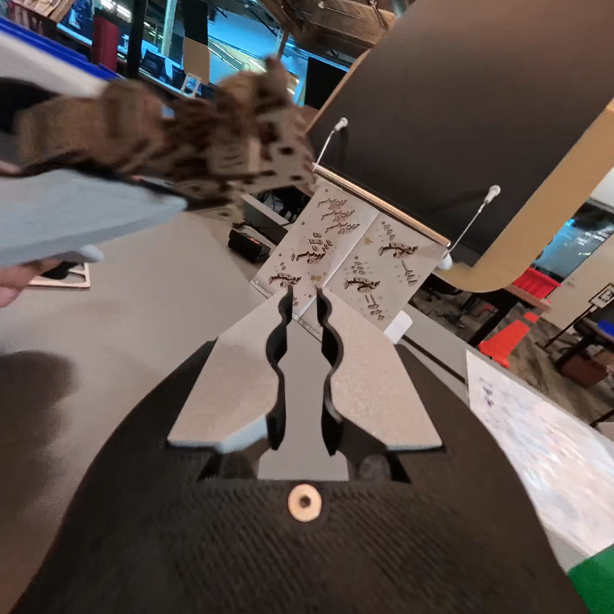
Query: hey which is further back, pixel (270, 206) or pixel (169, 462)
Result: Pixel (270, 206).
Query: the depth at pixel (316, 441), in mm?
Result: Roughly 207 millimeters.
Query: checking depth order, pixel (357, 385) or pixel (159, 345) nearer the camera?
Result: Pixel (357, 385).
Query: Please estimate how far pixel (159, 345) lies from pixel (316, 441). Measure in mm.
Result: Roughly 144 millimeters.
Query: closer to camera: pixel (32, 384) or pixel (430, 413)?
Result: Pixel (430, 413).
